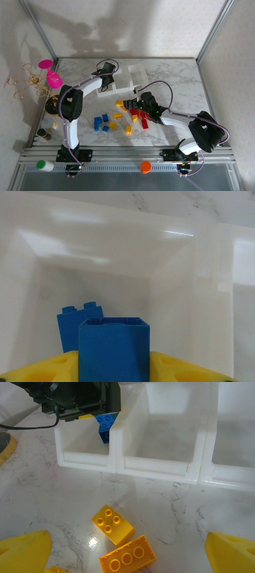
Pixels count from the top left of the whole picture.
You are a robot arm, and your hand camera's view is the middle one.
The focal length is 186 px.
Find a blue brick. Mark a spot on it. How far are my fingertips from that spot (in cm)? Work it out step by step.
Where the fingertips would meet: at (114, 360), depth ≈ 9.5 cm
Blue brick: at (113, 363), depth ≈ 8.1 cm
Ahead = object depth - fingertip depth = 8.1 - 9.5 = -1.4 cm
Right of the fingertips ≈ -0.1 cm
Down from the fingertips ≈ -0.3 cm
Total distance = √(ahead² + right² + down²) = √((-1.4)² + (-0.1)² + (-0.3)²) = 1.4 cm
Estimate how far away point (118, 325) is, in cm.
8.2
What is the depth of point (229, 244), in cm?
9.7
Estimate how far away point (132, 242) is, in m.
0.110
